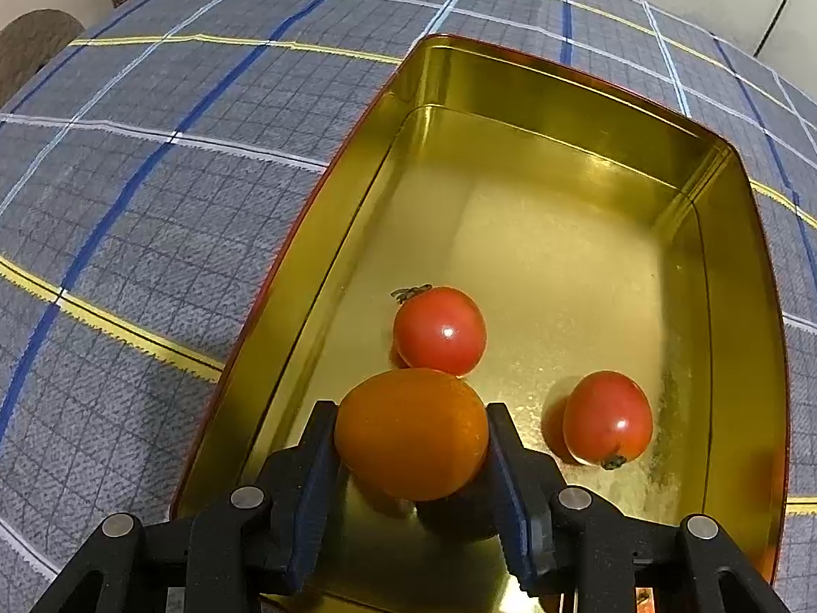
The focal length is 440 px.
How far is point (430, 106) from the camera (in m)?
0.22
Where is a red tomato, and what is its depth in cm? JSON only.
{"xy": [607, 423], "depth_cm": 12.4}
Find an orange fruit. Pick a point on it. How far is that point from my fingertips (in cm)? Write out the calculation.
Where the fingertips would meet: at (406, 412), depth ≈ 13.1 cm
Orange fruit: at (412, 433), depth ≈ 9.6 cm
Ahead = object depth − fingertip depth = 9.6 − 13.1 = -3.5 cm
Right of the fingertips ≈ 0.1 cm
Down from the fingertips ≈ -0.4 cm
Distance = √(ahead² + right² + down²) = √((-3.5)² + 0.1² + (-0.4)²) = 3.5 cm
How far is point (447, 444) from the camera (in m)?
0.10
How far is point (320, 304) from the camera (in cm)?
16.4
